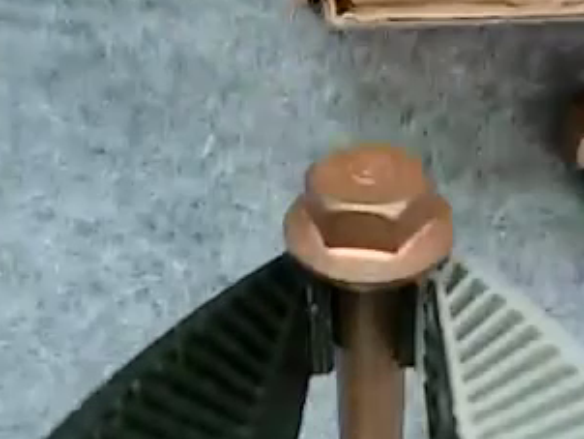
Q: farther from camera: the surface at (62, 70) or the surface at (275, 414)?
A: The surface at (62, 70), I'd say.
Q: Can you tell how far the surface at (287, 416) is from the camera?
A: Maybe 10.7 cm.
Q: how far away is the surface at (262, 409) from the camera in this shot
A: 9.7 cm or so.
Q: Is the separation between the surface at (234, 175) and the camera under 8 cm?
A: no
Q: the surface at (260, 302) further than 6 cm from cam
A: yes
